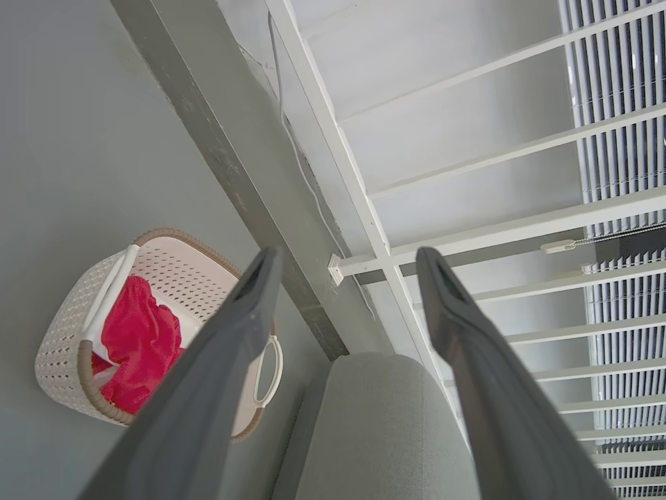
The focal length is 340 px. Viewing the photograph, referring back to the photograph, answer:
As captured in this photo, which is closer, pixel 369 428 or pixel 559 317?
pixel 369 428

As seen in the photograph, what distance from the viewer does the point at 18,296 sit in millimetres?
385

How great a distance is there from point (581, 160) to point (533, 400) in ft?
2.863

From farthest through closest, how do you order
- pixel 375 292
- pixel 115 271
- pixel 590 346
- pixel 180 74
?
pixel 375 292 > pixel 590 346 > pixel 180 74 > pixel 115 271

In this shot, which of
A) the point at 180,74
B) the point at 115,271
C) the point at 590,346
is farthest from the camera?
the point at 590,346

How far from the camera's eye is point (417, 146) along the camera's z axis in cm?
99.2

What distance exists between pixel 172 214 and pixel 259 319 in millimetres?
601

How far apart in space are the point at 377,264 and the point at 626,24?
0.719 meters

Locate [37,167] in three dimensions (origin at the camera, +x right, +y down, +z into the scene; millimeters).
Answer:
(-386, -107, 429)

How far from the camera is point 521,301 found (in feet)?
3.575

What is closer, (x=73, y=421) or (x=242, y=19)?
(x=73, y=421)

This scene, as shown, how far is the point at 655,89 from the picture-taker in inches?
23.78

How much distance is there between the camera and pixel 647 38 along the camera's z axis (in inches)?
22.25

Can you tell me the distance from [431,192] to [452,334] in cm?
103.5

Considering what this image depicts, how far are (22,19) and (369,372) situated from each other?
0.839m

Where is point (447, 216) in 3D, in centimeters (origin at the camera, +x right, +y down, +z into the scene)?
(37.3, -11.0, 109.3)

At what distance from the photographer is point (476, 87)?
0.870 meters

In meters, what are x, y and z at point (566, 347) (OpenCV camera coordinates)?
(0.756, 0.316, 1.081)

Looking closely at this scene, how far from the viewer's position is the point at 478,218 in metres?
1.074

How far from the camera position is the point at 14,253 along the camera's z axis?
1.276 feet

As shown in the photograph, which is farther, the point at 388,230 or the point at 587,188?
the point at 388,230

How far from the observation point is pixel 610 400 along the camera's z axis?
106.3 cm

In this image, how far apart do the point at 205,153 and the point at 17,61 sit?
326 millimetres
